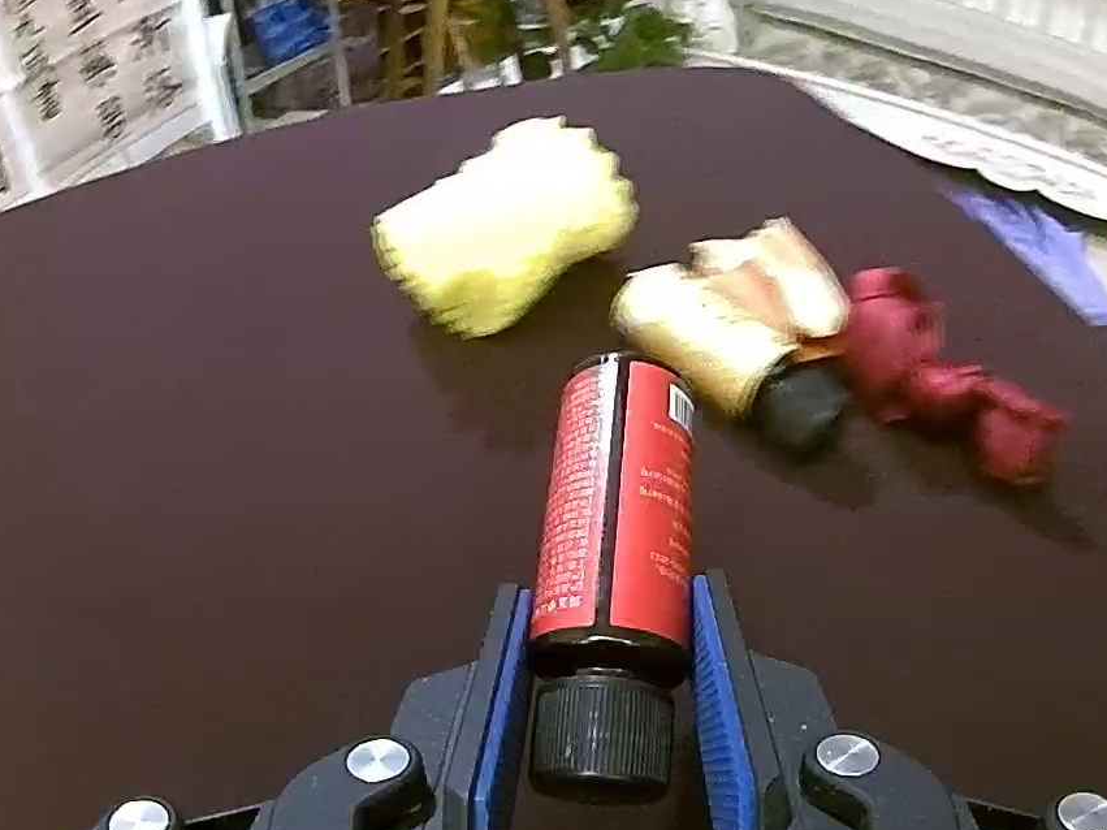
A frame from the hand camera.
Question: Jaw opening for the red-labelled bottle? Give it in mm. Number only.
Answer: 22

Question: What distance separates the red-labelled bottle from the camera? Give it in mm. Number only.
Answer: 103

